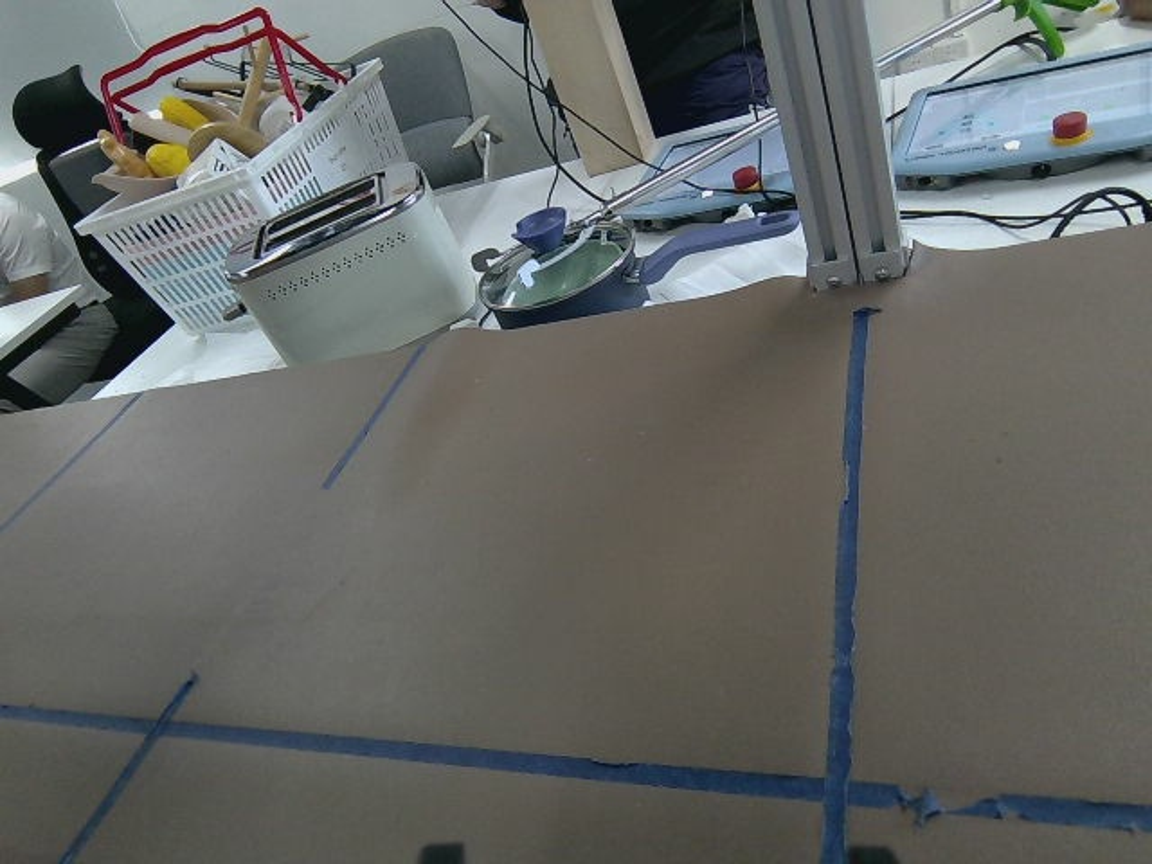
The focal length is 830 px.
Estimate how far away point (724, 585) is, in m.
0.43
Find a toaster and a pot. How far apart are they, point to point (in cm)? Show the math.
Toaster: pixel (357, 270), depth ≈ 91.3 cm
Pot: pixel (594, 274), depth ≈ 80.9 cm
Offset across the image ≈ 26.0 cm
Depth offset = 91.3 − 80.9 = 10.4 cm
Total distance = √(offset across the image² + depth offset²) = √(26.0² + 10.4²) = 28.0 cm
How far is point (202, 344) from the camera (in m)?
1.22
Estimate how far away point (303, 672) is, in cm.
50.0
